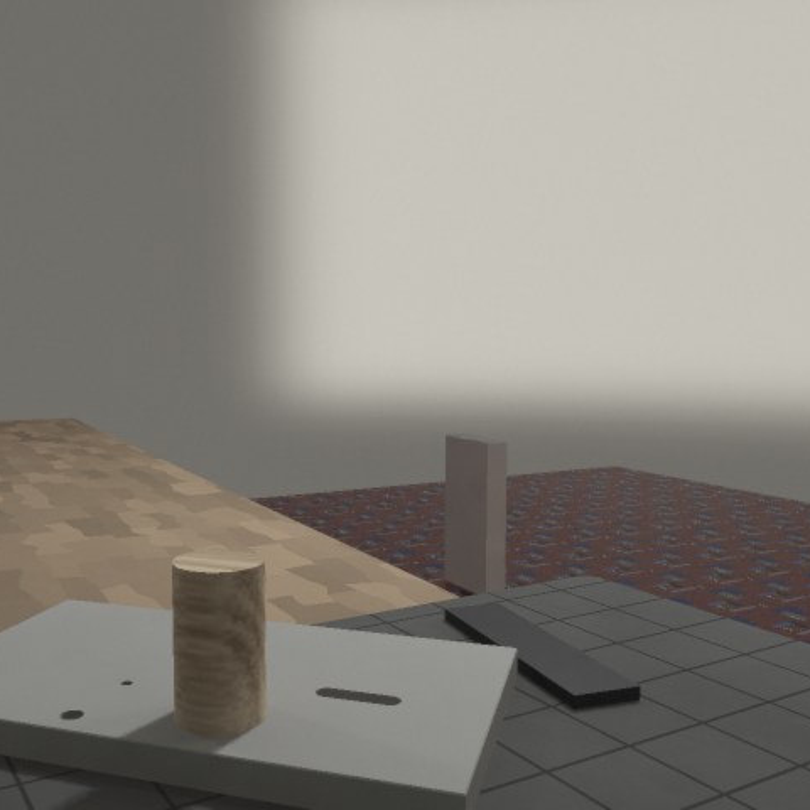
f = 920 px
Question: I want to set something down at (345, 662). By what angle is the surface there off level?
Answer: 0°

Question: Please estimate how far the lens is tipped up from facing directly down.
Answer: 85°

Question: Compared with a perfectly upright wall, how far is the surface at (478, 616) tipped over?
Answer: 90°

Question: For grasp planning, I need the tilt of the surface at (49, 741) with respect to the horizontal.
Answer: 90°

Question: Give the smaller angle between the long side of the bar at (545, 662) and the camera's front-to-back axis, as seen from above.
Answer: 23°

